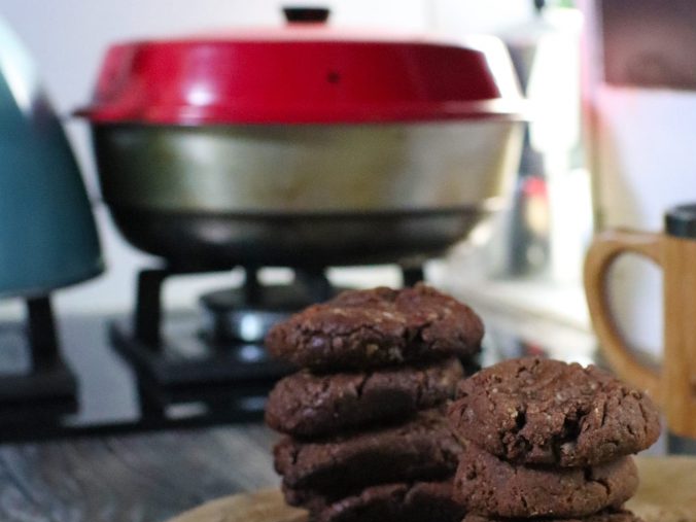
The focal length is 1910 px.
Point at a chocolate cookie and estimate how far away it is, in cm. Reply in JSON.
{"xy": [554, 413], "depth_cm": 69.1}
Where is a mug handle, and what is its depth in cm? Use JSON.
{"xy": [603, 307], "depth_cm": 95.0}
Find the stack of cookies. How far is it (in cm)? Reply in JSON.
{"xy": [372, 408], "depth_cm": 75.4}
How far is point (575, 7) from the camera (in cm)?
118.8
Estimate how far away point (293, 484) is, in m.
0.767
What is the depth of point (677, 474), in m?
0.813
